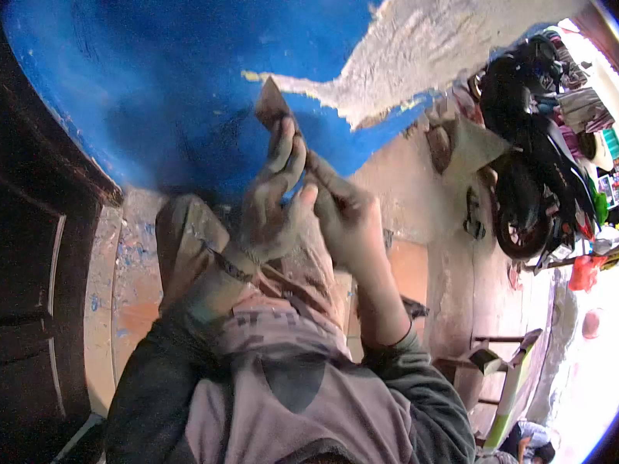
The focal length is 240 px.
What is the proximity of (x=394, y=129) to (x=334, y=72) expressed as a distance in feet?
0.42

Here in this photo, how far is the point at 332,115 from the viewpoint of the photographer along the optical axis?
28.9 centimetres

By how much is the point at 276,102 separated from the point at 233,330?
1.064 feet

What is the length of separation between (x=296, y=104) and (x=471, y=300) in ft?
4.71

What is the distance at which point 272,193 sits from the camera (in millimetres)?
231

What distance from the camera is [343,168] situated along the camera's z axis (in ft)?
1.41

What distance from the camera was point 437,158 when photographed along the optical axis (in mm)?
1038

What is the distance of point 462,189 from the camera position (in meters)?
1.15

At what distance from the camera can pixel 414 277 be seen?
94.2 centimetres

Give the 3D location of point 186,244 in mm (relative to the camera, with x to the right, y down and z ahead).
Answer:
(-244, 26, 429)

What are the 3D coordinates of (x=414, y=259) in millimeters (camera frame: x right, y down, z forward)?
(455, 119, 959)

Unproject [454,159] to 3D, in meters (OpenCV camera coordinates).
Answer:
(0.804, -0.388, 1.093)

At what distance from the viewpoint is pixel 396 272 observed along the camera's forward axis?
3.013 ft

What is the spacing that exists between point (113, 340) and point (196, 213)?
0.52m

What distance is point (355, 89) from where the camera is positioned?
23.7 cm

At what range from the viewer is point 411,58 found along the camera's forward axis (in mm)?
176

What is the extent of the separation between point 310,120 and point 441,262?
1.03 meters
